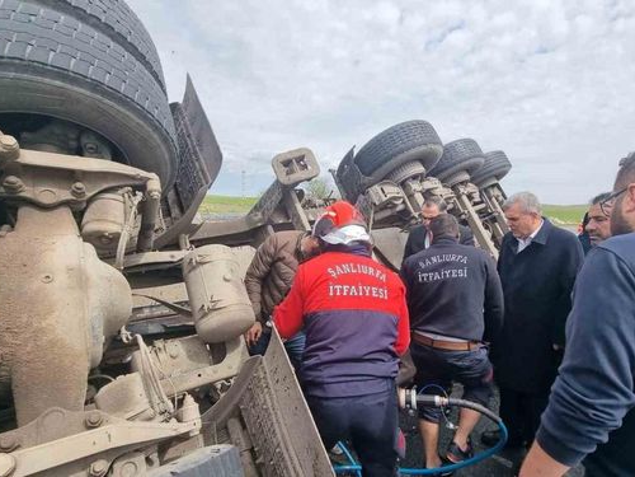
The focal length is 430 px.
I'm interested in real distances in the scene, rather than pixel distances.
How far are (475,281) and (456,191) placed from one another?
3566mm

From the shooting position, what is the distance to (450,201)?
18.0ft

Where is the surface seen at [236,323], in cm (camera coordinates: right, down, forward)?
(-35, 37, 188)

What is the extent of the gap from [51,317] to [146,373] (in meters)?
0.37

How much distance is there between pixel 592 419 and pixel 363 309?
1.08 metres

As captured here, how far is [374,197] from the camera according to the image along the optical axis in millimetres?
4689

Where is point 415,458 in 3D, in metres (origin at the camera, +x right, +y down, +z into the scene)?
(0.69, 1.53, 2.98)

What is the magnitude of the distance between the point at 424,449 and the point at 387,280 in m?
1.31

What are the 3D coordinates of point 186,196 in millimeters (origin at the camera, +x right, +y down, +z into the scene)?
(-995, -319, 3311)

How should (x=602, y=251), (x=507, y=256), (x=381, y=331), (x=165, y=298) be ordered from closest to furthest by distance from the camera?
1. (x=602, y=251)
2. (x=381, y=331)
3. (x=165, y=298)
4. (x=507, y=256)

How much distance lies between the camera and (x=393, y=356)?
221 centimetres

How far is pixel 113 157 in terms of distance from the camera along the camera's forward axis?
2013 millimetres

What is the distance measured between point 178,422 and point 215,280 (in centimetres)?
69

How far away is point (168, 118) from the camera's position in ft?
6.74

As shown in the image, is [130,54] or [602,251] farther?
[130,54]

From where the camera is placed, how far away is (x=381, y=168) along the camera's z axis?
502 centimetres

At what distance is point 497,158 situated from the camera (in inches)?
277

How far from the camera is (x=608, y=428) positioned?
46.3 inches

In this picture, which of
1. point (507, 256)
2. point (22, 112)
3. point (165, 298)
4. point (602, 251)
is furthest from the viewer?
point (507, 256)

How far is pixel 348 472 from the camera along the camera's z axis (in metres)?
2.57

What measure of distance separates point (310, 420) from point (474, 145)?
5.79m

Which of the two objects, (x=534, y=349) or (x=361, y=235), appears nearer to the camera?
(x=361, y=235)
